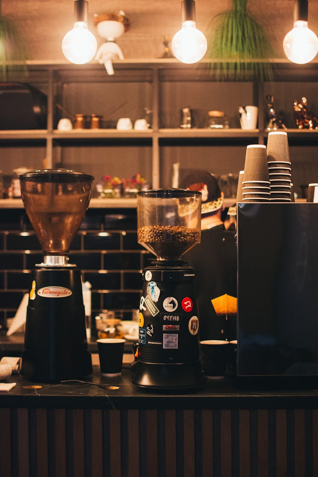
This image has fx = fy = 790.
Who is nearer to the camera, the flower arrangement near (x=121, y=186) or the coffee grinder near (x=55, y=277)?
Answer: coffee grinder
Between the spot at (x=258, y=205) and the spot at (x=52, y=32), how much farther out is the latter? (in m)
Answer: 1.88
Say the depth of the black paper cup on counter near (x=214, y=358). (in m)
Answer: 2.01
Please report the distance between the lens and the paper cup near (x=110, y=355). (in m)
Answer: 2.04
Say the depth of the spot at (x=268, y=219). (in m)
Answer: 1.93
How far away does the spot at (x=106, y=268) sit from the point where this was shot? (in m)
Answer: 3.79
